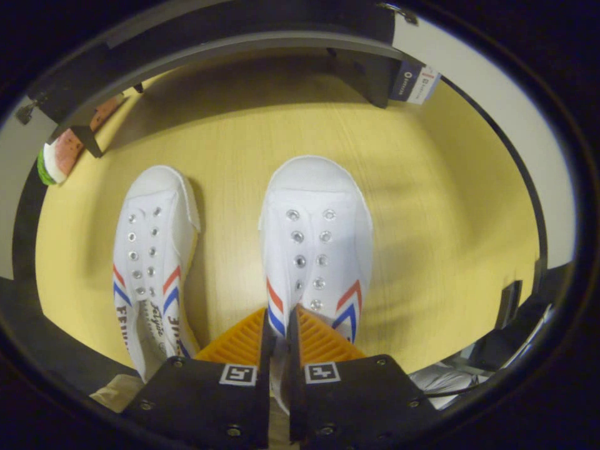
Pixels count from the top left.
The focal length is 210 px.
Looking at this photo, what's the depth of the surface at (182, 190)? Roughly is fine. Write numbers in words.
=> one hundred fifty-one millimetres
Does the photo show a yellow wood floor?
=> yes
